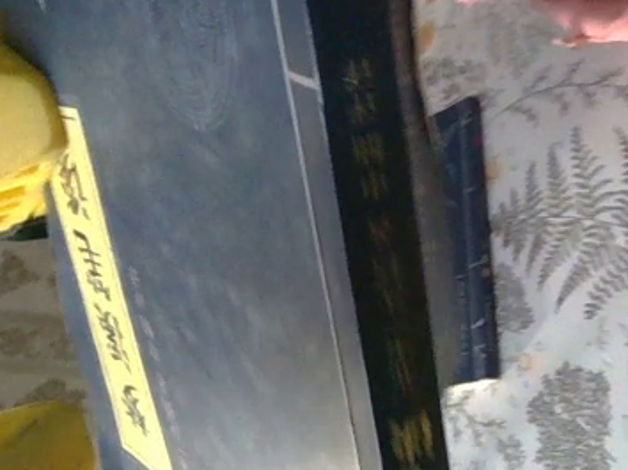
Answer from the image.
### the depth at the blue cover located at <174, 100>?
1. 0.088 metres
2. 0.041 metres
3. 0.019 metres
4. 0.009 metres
1.

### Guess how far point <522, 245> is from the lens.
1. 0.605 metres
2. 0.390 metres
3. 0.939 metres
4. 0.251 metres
2.

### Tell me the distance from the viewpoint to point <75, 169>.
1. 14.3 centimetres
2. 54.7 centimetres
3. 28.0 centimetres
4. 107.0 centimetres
1.

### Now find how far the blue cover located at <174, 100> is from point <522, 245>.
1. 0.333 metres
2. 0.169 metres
1.

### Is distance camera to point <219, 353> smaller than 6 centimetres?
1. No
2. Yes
1.

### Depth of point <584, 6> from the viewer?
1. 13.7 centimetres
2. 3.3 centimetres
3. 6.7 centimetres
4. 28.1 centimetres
4.

